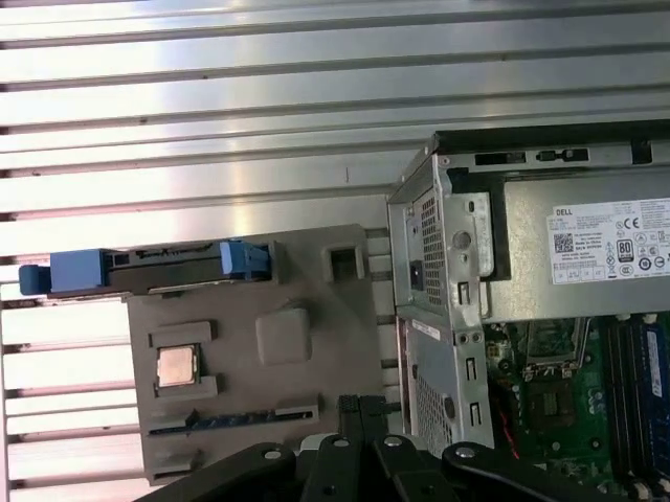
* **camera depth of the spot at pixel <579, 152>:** 21.6 centimetres
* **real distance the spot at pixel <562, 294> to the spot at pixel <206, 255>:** 19.3 centimetres
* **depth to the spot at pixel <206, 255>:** 22.3 centimetres
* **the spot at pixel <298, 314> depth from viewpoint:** 23.3 centimetres
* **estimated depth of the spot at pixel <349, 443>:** 11.4 centimetres
